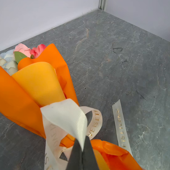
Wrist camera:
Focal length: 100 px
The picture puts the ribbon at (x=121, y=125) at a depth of 26.7 cm.
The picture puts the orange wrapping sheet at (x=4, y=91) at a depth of 18.7 cm.
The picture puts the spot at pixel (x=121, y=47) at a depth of 44.3 cm.
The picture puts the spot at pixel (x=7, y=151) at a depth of 21.7 cm.
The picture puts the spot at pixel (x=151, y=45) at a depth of 46.6 cm.
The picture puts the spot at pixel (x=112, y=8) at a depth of 64.2 cm.
